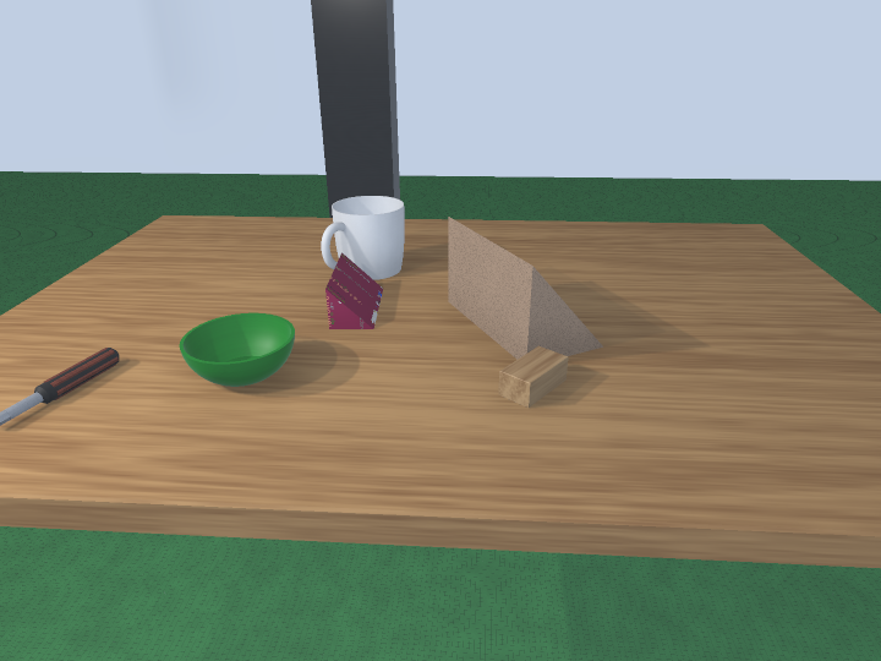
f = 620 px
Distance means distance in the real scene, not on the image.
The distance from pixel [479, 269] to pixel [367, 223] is 16.9 cm.
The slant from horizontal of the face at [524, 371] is 0 deg.
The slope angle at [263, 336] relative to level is 59 deg.
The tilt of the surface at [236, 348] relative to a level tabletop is 45 deg.
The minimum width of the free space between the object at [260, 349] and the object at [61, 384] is 7.3 cm.
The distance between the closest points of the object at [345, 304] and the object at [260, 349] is 5.8 cm.
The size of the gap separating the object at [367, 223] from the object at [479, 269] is 9.5 cm.
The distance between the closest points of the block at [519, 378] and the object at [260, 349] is 17.7 cm.
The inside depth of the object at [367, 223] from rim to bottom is 7.4 cm.
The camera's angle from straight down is 63 deg.
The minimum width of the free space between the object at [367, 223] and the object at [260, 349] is 14.9 cm.
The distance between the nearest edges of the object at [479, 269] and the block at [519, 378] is 0.7 cm.
